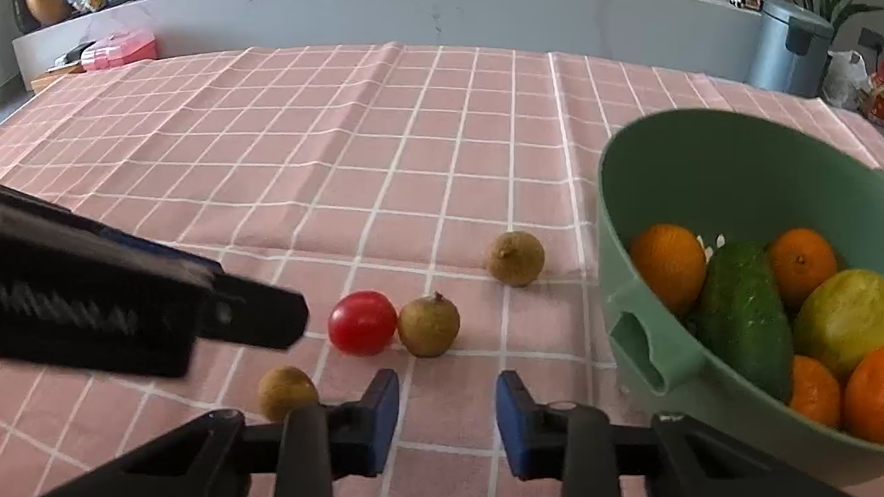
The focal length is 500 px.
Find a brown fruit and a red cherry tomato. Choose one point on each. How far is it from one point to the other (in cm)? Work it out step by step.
Brown fruit: at (429, 324), depth: about 20.1 cm
Red cherry tomato: at (362, 324), depth: about 20.2 cm
Gap in the image plane: about 2.7 cm
Depth gap = 20.2 - 20.1 = 0.1 cm
Total distance = sqrt(gap in the image plane^2 + depth gap^2) = sqrt(2.7^2 + 0.1^2) = 2.7 cm
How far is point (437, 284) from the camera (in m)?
0.244
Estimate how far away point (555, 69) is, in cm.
45.2
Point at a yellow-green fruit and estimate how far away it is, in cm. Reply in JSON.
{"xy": [284, 390], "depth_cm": 17.5}
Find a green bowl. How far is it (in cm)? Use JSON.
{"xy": [732, 176], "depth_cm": 23.7}
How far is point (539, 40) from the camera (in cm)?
153.3
